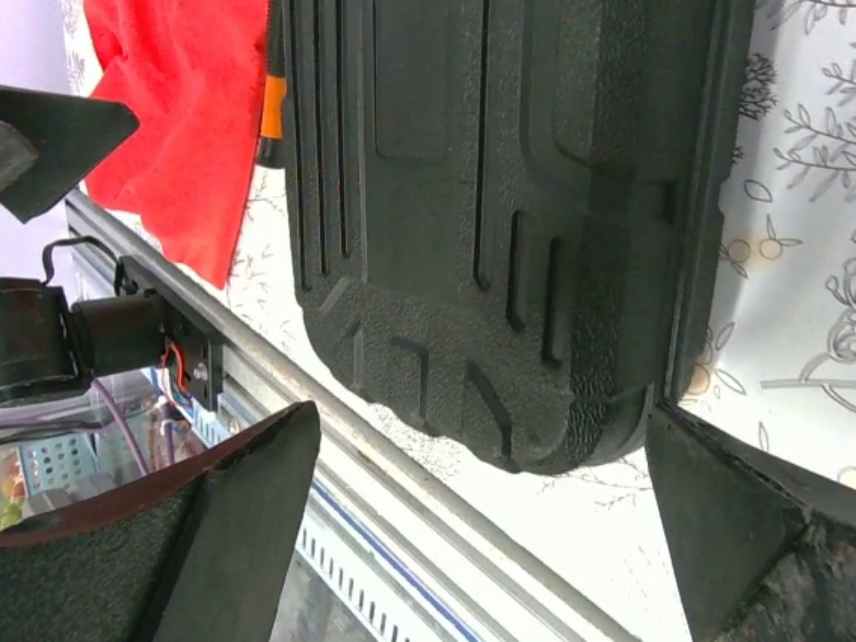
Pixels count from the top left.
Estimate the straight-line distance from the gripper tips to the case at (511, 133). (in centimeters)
The fingertips are 6.7 cm from the case at (511, 133).
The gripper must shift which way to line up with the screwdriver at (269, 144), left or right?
That's left.
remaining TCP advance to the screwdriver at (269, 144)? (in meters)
About 0.206 m, forward only.
